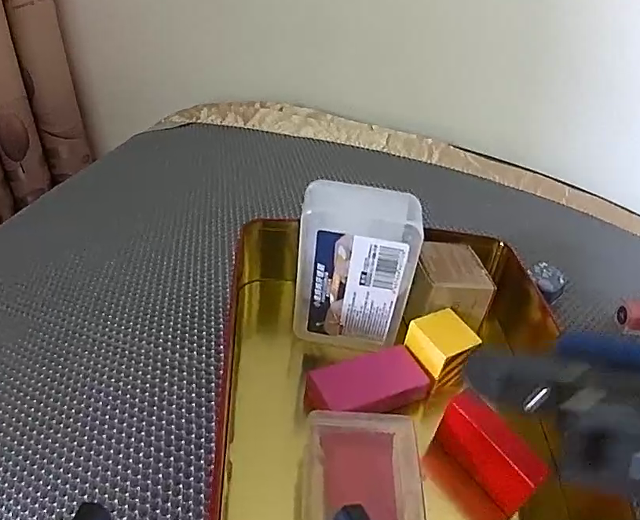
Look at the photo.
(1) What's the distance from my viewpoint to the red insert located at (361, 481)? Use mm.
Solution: 193
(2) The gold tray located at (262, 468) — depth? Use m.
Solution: 0.207
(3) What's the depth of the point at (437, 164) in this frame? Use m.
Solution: 0.530
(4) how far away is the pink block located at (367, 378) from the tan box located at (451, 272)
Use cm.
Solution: 8.3
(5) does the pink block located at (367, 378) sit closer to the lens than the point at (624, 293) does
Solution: yes
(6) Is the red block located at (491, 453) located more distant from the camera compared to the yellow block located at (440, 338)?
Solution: no
